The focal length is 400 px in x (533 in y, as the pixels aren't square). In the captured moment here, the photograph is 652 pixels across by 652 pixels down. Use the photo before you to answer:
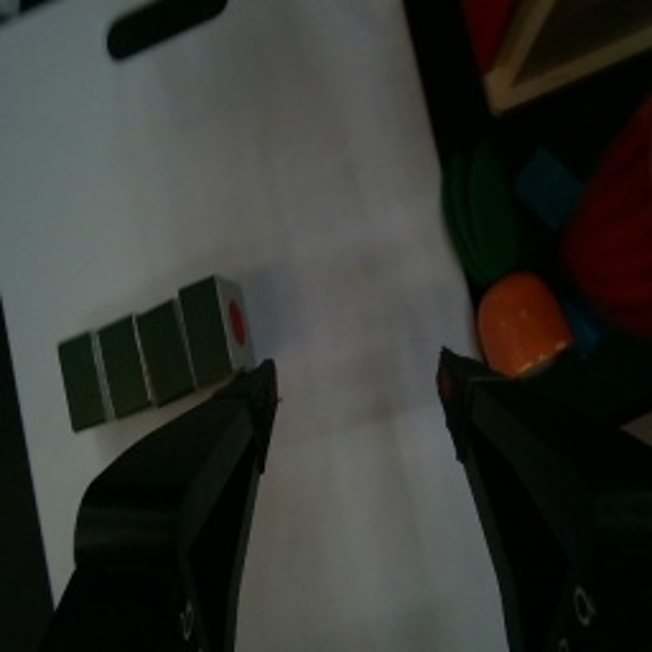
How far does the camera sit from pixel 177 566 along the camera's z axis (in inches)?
2.75

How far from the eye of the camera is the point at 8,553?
23.2 centimetres

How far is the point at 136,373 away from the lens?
187 millimetres

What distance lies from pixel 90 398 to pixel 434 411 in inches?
6.82

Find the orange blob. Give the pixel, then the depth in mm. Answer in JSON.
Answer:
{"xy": [523, 324], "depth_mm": 196}

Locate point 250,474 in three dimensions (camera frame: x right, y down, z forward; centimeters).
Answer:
(-2.3, 3.4, 11.9)

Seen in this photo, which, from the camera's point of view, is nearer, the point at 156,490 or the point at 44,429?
the point at 156,490

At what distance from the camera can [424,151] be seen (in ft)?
0.73

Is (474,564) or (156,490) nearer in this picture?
(156,490)

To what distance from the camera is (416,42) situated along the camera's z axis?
22.5 cm

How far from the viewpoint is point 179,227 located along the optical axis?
0.23 meters

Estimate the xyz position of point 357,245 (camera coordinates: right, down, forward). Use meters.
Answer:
(0.016, -0.033, 0.223)

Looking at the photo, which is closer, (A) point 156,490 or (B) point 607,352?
(A) point 156,490

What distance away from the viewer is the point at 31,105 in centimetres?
24.2

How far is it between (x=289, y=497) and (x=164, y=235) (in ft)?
0.44

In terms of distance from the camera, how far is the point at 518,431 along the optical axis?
0.289ft

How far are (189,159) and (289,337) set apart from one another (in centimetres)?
9.8

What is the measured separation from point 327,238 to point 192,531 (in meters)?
0.16
